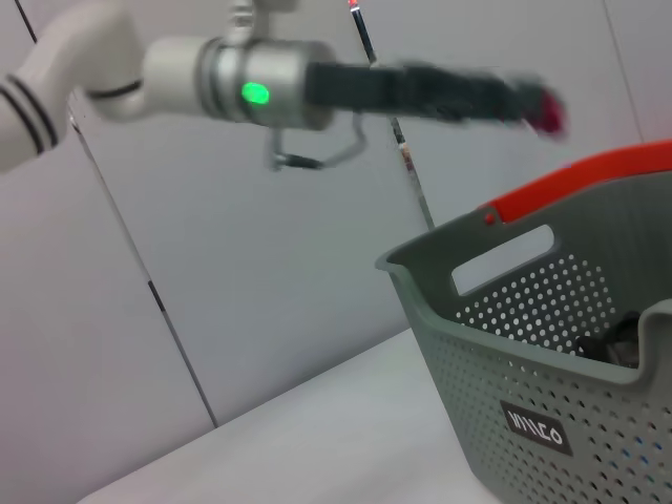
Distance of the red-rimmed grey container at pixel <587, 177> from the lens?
Approx. 553mm

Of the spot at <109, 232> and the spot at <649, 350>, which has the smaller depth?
The spot at <649, 350>

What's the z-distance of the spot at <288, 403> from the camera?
Approx. 823mm

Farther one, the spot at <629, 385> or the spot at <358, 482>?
The spot at <358, 482>

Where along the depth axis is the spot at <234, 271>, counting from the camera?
Approx. 861mm

